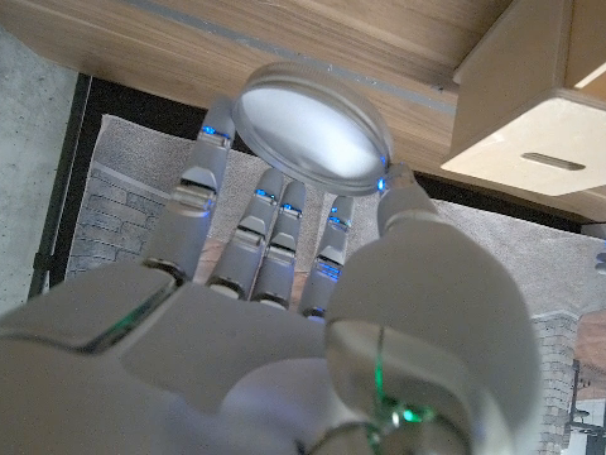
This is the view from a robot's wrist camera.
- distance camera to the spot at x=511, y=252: 23.7 inches
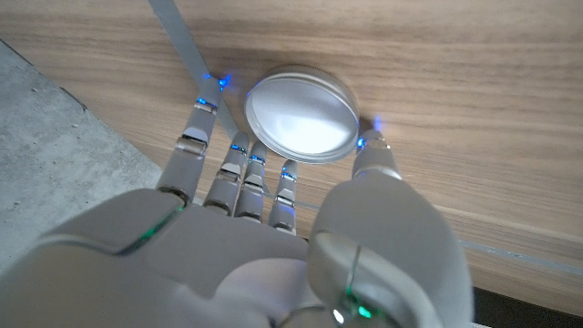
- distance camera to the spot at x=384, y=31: 3.5 inches
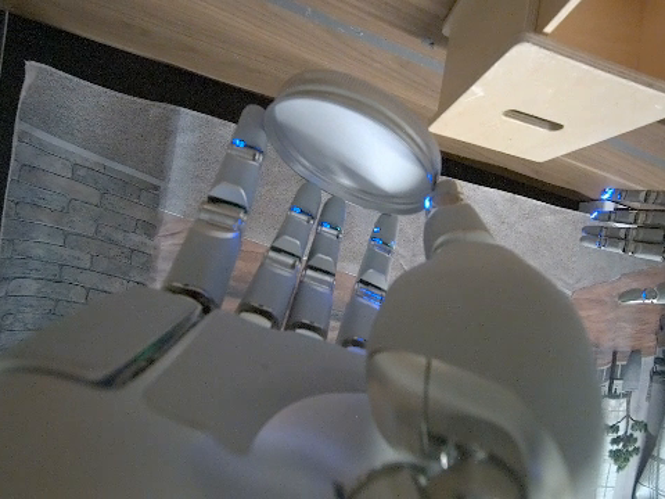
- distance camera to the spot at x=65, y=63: 20.4 inches
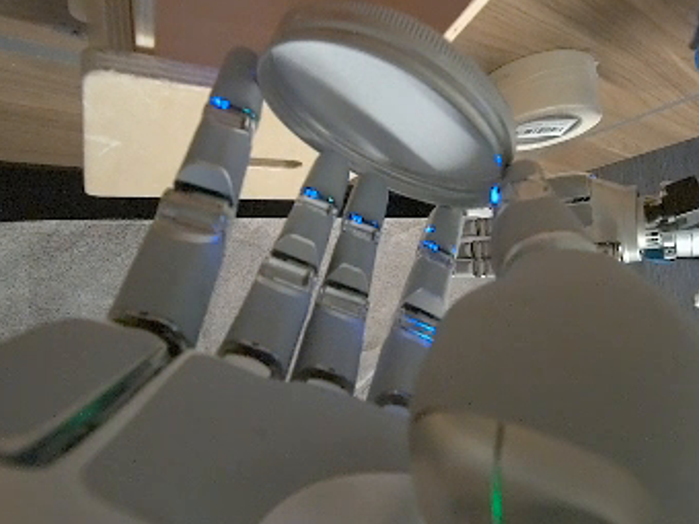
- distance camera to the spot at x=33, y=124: 17.5 inches
